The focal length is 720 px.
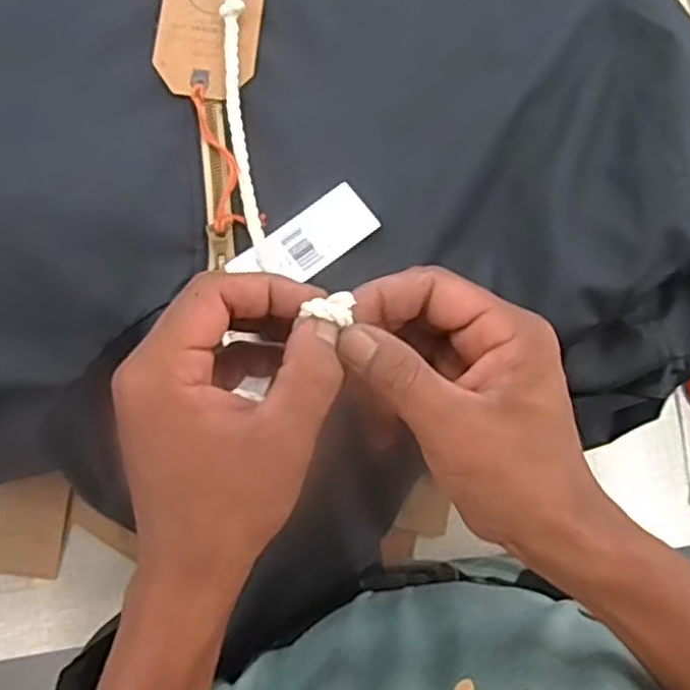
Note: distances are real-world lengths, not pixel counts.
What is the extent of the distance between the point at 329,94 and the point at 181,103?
0.278ft

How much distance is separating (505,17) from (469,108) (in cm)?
6.5

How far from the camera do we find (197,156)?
1.287 feet

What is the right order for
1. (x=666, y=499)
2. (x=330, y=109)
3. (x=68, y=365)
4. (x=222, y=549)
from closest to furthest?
(x=222, y=549)
(x=68, y=365)
(x=330, y=109)
(x=666, y=499)

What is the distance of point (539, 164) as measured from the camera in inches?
15.59

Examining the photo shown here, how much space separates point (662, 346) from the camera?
39.4 centimetres

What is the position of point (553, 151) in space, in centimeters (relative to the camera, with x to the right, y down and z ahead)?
(11.5, -10.8, 39.7)

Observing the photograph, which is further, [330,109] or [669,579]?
[330,109]

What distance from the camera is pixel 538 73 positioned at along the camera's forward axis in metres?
0.41

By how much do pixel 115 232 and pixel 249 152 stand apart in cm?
8.7

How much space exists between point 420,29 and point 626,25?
0.379 ft

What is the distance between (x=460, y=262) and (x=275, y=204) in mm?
105

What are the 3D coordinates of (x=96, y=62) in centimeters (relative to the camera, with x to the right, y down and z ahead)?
(-14.2, -16.1, 39.4)

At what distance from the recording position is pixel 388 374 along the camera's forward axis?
0.28 m

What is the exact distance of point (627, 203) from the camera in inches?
14.82

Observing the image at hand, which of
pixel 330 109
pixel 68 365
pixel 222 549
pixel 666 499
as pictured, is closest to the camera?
pixel 222 549

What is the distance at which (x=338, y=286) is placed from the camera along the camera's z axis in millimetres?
381

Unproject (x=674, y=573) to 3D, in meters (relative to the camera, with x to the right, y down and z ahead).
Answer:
(0.124, 0.086, 0.281)

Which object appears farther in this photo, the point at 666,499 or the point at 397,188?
the point at 666,499

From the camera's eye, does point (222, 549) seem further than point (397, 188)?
No

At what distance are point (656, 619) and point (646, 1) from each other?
12.92 inches

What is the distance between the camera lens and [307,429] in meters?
0.27

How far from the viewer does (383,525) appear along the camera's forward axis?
1.369 ft
